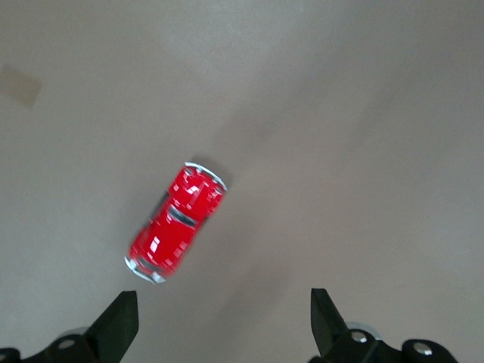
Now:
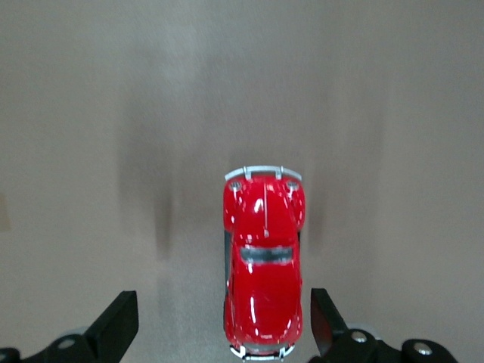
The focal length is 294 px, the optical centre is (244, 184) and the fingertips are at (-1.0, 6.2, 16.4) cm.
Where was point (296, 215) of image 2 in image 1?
[210, 207]
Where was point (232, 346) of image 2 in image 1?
[128, 258]
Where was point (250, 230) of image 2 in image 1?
[181, 200]
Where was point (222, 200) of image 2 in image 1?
[176, 174]
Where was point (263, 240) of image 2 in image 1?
[185, 209]
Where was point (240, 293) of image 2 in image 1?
[155, 231]
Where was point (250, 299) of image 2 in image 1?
[158, 237]
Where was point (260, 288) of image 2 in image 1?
[168, 234]
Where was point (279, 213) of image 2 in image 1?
[203, 201]
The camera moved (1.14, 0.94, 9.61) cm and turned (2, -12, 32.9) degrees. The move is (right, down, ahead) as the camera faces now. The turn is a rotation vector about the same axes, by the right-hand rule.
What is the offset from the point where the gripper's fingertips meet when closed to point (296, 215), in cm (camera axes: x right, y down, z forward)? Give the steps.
Match in image 1: (210, 207)
Lens distortion: small
With the camera's turn undone = (210, 207) rotated by (-2, 12, -32.9) degrees = (289, 214)
Disparity in x = 289 - 296 = -7 px, too small to triangulate
Depth by eye ≈ 15.3 cm
Right of the camera = (x - centre x) × depth / focal length = (296 - 244) × 15.3 / 294 = 2.7 cm
Down from the camera = (y - centre y) × depth / focal length = (215 - 184) × 15.3 / 294 = 1.6 cm
Offset = (right, down, depth) - fingertips = (2.7, 1.6, 15.3) - (-1.0, 6.2, 16.4) = (3.7, -4.6, -1.1) cm
If I closed now, would that point be between the fingertips? no
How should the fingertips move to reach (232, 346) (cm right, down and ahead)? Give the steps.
Match in image 1: (128, 258)
Lens distortion: small
With the camera's turn undone = (128, 258) rotated by (-2, 12, -32.9) degrees = (249, 298)
Disparity in y = 298 - 346 = -48 px
Pixels from centre = 298 - 184 = 114 px
Depth = (focal length × move down - pixels from centre × move ahead) / disparity = (294 × 0.94 - 114 × 9.61) / (-48) = (276.36 - 1095.54) / (-48) = -819.18 / (-48) = 17.1 cm
Right of the camera = (x - centre x) × depth / focal length = (232 - 244) × 17.1 / 294 = -0.7 cm
Down from the camera = (y - centre y) × depth / focal length = (346 - 184) × 17.1 / 294 = 9.4 cm
Offset = (right, down, depth) - fingertips = (-0.7, 9.4, 17.1) - (-1.0, 6.2, 16.4) = (0.3, 3.2, 0.7) cm
If I closed now, would that point be between the fingertips? no
